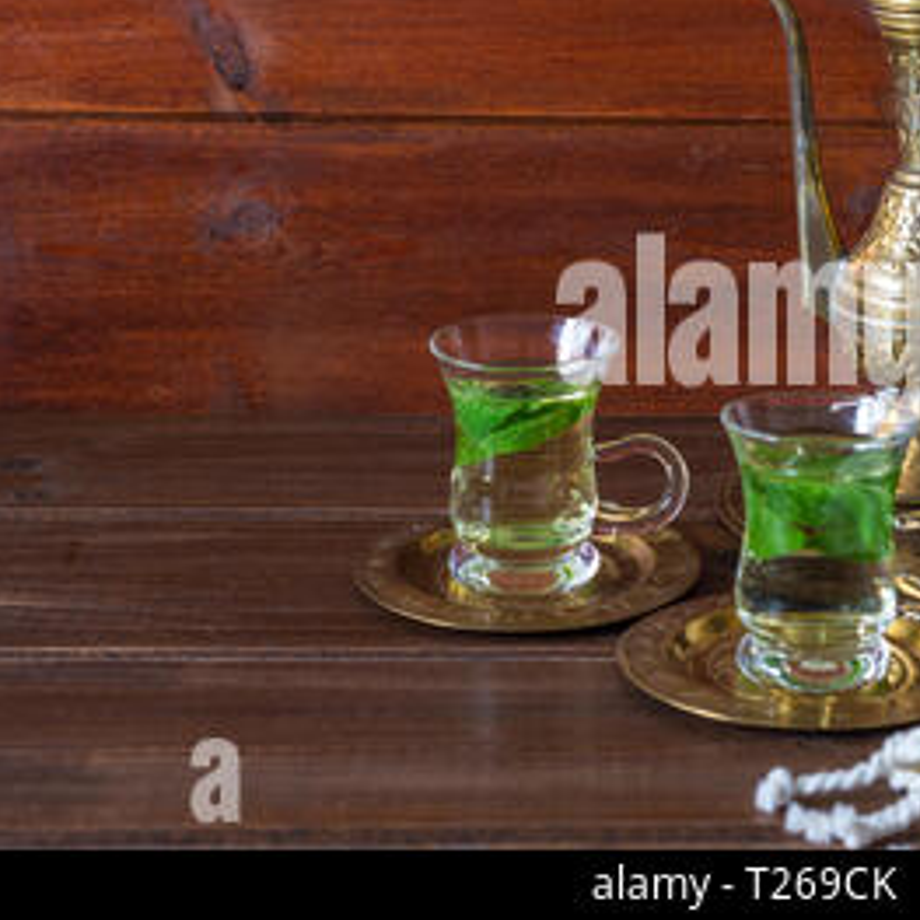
What is the Euclidean distance between the teapot spout @ [802, 145] and the glass tea cup @ [830, 536]?
Answer:
21.6cm
